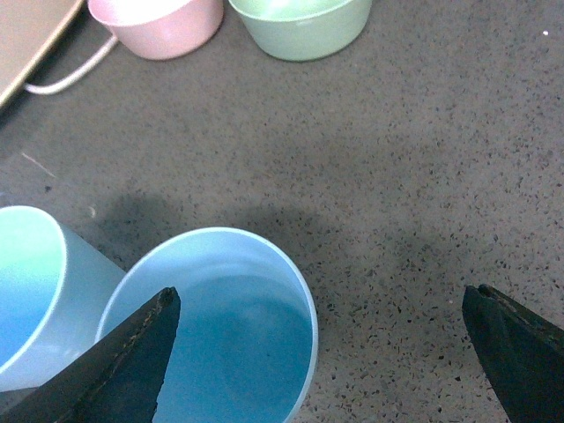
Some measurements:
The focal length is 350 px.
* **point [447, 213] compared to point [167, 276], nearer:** point [167, 276]
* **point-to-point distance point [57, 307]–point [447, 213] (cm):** 19.5
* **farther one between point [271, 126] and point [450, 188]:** point [271, 126]
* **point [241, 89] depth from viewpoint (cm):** 28.0
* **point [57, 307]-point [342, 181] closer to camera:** point [57, 307]
